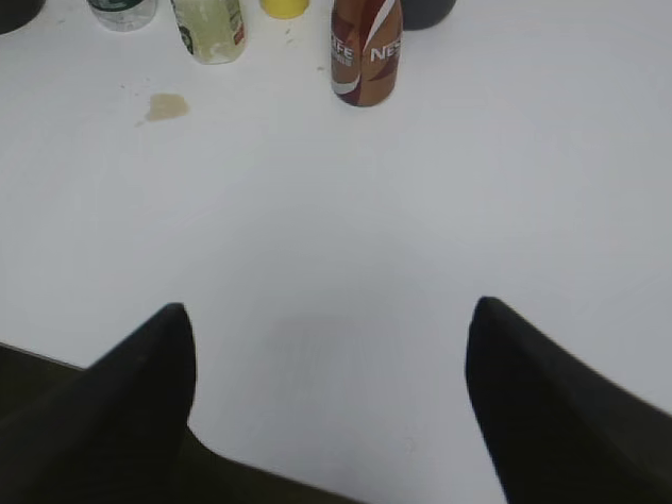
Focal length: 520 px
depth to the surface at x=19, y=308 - 35.9 centimetres
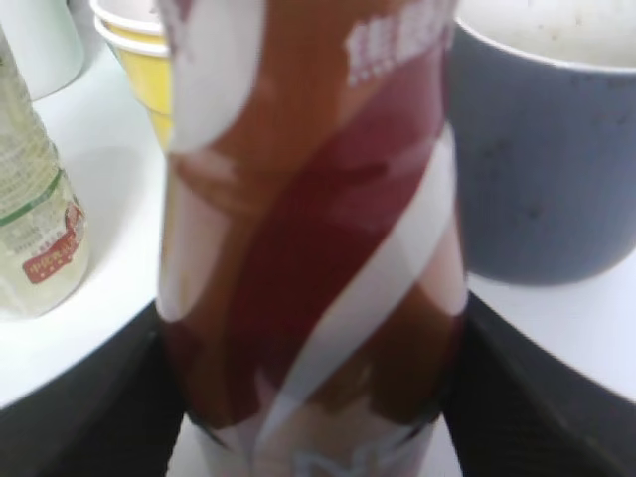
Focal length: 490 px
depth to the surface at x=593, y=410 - 6.9 centimetres
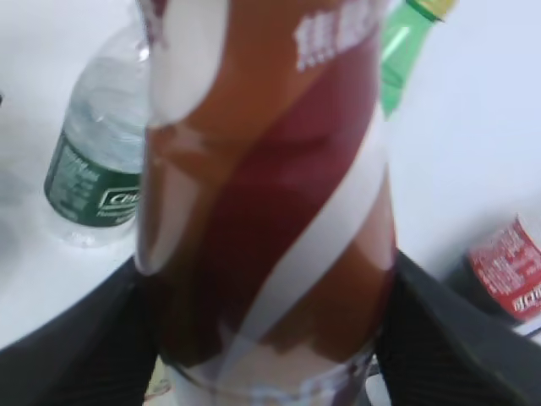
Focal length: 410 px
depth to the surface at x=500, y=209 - 34.2 centimetres
